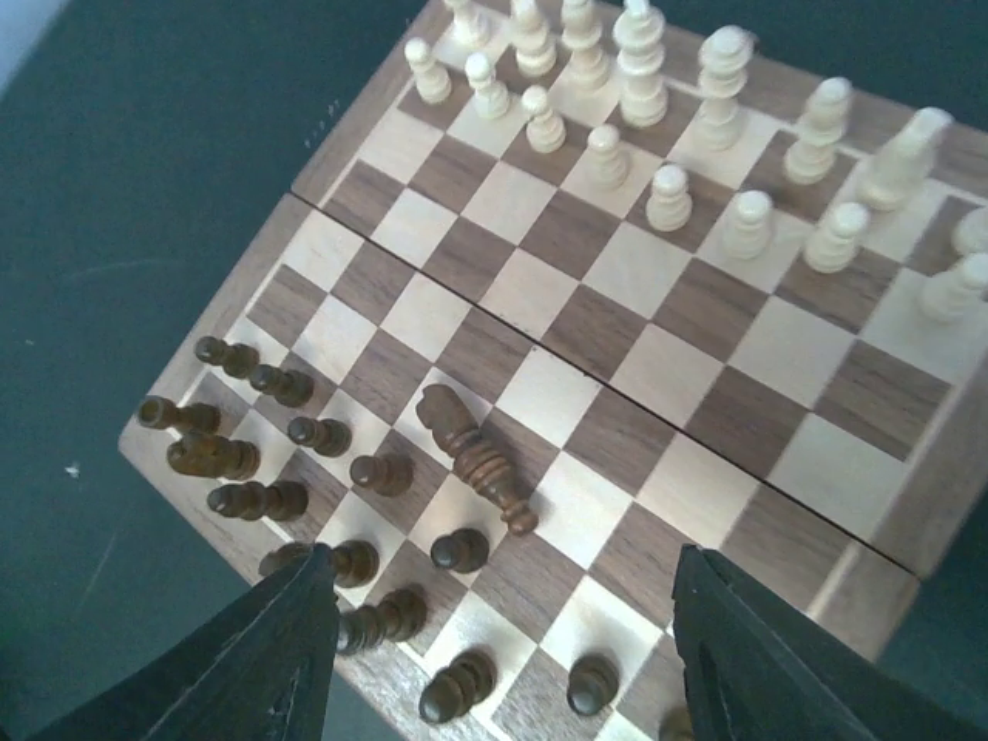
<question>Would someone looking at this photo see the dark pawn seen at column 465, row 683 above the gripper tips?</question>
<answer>No.</answer>
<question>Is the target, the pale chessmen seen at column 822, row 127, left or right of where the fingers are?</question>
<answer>I'd say right.</answer>
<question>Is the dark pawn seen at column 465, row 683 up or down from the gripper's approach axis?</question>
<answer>In the gripper's frame, pointing straight at the dark pawn seen at column 465, row 683 requires the gripper to move down.</answer>
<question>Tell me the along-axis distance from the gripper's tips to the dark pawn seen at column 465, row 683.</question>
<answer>5.2 cm more.</answer>
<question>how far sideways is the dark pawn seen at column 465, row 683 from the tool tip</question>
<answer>1.1 cm to the left to line up with the dark pawn seen at column 465, row 683.</answer>
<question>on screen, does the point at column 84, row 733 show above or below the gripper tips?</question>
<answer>The point at column 84, row 733 appears below the gripper tips in the photo.</answer>
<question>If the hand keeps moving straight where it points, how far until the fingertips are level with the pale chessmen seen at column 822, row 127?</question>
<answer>13.6 cm along the approach axis.</answer>
